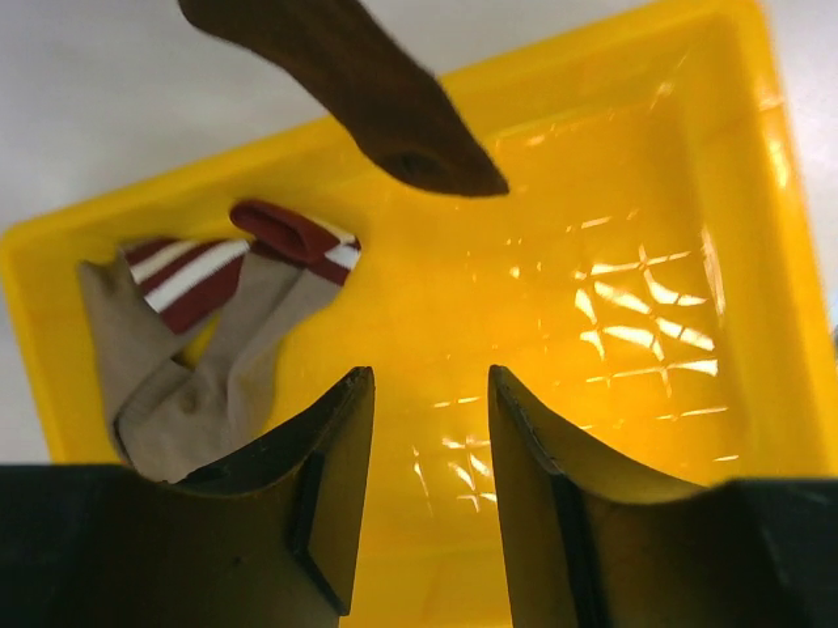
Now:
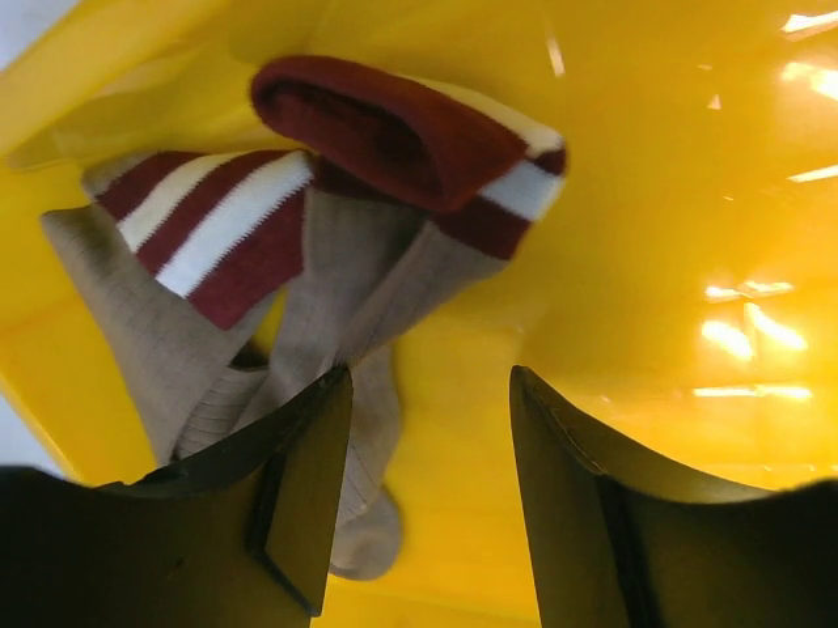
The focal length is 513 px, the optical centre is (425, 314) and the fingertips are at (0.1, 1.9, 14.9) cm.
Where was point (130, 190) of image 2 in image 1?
[142, 252]
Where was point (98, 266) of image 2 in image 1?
[106, 292]
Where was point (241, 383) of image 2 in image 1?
[174, 373]
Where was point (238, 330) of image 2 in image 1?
[184, 336]
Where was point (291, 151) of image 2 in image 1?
[239, 238]
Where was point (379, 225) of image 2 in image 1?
[278, 272]
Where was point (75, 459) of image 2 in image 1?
[56, 413]
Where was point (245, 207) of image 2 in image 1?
[211, 261]
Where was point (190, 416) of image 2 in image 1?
[135, 391]
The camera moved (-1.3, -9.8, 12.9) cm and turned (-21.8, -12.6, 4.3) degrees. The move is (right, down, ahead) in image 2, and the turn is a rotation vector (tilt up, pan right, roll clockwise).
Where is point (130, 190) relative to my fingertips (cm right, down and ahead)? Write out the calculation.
In image 1: (142, 252)
Lens distortion: small
With the camera's turn undone = (142, 252) rotated by (21.8, 12.6, -4.3) degrees = (242, 69)
Disparity in y = 69 - 190 = -121 px
Pixels from centre = 69 - 314 = -245 px
Depth = (focal length * move down - pixels from centre * move ahead) / disparity = (513 * (-9.8) - (-245) * 12.9) / (-121) = (-5027.4 - (-3160.5)) / (-121) = -1866.9 / (-121) = 15.4 cm
Right of the camera = (x - centre x) * depth / focal length = (130 - 425) * 15.4 / 513 = -8.9 cm
Down from the camera = (y - centre y) * depth / focal length = (190 - 314) * 15.4 / 513 = -3.7 cm
From the fingertips = (right, down, depth) - fingertips = (-8.9, -3.7, 15.4) - (0.1, 1.9, 14.9) = (-9.0, -5.6, 0.5) cm
Between the fingers? no
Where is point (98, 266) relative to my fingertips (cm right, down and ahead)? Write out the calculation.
In image 1: (106, 292)
Lens distortion: small
With the camera's turn undone = (106, 292) rotated by (21.8, 12.6, -4.3) degrees = (220, 117)
Disparity in y = 117 - 266 = -149 px
Pixels from centre = 117 - 314 = -197 px
Depth = (focal length * move down - pixels from centre * move ahead) / disparity = (513 * (-9.8) - (-197) * 12.9) / (-149) = (-5027.4 - (-2541.3)) / (-149) = -2486.1 / (-149) = 16.7 cm
Right of the camera ~ -10.8 cm
Down from the camera ~ -1.6 cm
From the fingertips = (right, down, depth) - fingertips = (-10.8, -1.6, 16.7) - (0.1, 1.9, 14.9) = (-10.9, -3.5, 1.8) cm
Between the fingers? no
